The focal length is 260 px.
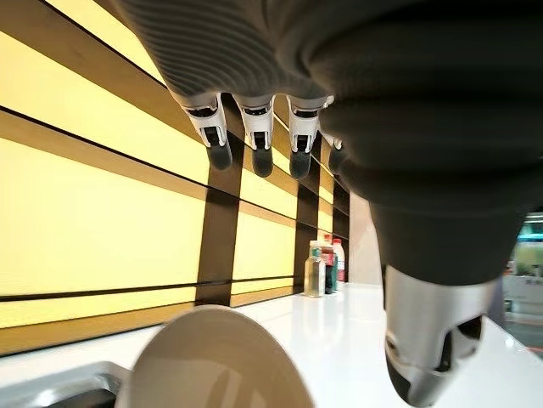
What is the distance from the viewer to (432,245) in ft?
0.240

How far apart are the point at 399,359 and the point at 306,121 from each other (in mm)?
131

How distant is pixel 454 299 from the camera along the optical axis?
0.270 ft

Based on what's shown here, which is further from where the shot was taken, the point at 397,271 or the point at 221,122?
the point at 221,122

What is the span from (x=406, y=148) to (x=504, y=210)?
2.6 centimetres

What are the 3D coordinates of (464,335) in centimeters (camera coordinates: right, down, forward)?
(6.4, 3.9, 9.1)

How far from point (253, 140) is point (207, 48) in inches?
4.16

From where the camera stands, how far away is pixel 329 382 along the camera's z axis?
36.0 cm

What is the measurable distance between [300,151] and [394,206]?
0.428ft

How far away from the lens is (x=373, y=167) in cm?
6.8

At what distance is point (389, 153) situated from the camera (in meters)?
0.063

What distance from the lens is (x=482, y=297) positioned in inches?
3.29

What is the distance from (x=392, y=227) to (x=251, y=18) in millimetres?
66

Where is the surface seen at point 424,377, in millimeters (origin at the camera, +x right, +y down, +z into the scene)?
(56, 60, 102)

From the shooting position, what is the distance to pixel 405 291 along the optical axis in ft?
0.292

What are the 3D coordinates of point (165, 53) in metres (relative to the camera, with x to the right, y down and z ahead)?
(-0.034, -0.050, 0.082)

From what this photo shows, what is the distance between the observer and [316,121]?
0.529ft

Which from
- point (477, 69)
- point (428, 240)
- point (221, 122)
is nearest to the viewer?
point (477, 69)

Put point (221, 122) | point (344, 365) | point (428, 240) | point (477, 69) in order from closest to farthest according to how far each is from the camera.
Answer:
point (477, 69)
point (428, 240)
point (221, 122)
point (344, 365)

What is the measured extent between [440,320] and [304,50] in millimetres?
89

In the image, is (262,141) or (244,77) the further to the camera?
(262,141)

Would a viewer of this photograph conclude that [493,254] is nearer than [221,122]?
Yes

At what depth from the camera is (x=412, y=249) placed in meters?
0.077
